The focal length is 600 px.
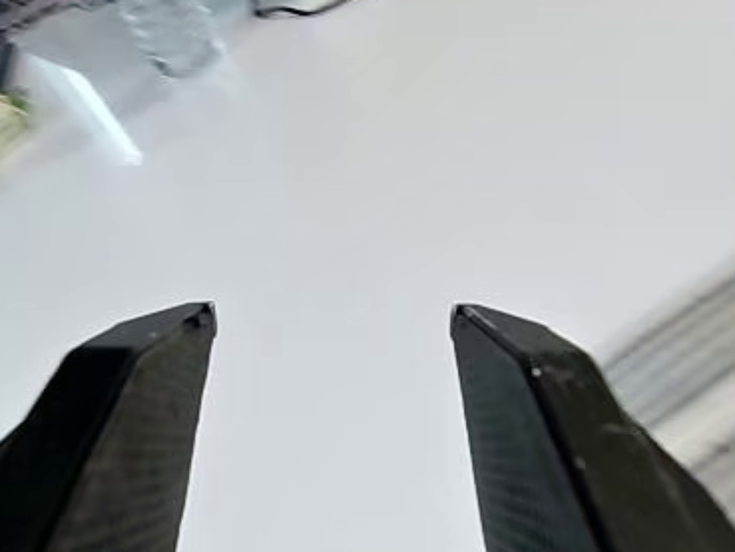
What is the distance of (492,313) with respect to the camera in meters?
0.09

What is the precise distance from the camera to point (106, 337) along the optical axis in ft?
0.25

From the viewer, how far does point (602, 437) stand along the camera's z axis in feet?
0.20

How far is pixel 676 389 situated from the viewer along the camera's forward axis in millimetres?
187

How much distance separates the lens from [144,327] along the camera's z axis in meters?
0.08

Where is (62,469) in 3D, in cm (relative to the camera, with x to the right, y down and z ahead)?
(-3.0, 1.9, 5.7)

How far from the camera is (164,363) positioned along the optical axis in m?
0.08

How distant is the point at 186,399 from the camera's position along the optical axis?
0.284ft

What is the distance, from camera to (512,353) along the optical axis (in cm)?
7.3

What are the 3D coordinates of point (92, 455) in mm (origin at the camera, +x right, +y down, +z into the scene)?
(-27, 18, 59)

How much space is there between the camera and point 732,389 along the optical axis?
0.18 meters
